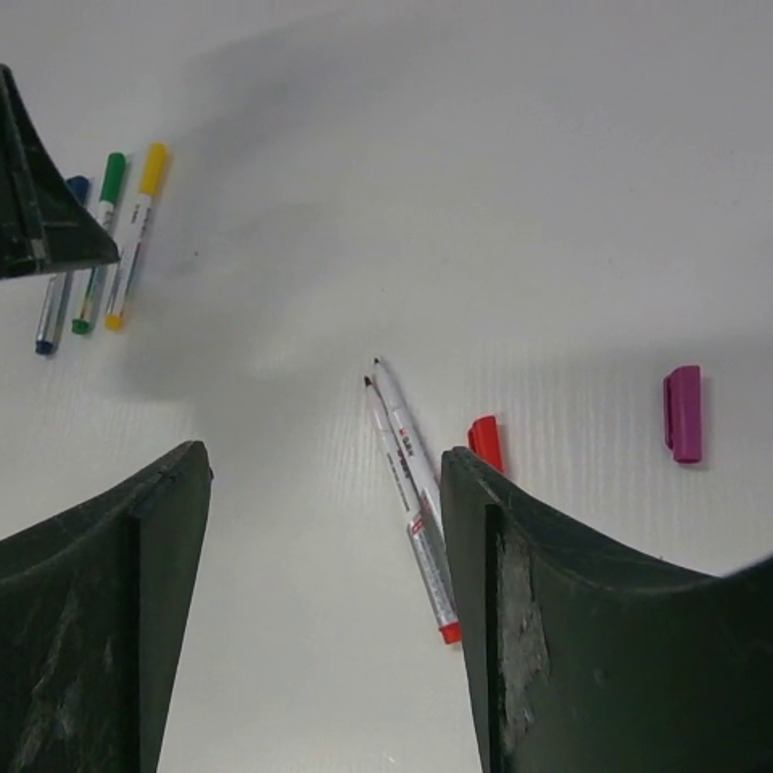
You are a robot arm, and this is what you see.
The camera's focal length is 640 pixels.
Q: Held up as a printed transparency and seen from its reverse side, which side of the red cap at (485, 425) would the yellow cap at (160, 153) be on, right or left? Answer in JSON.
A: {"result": "right"}
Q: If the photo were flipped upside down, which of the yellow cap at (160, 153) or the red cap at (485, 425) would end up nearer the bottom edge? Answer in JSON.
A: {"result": "the yellow cap"}
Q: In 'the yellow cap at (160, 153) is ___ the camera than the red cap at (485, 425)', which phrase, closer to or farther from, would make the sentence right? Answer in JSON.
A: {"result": "farther from"}
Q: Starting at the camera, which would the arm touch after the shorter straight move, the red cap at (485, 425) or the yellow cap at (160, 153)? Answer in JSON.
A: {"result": "the red cap"}
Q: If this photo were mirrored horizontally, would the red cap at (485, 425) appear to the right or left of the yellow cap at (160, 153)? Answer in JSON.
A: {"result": "left"}
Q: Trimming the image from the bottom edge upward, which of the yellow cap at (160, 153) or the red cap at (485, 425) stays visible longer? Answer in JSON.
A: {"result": "the yellow cap"}
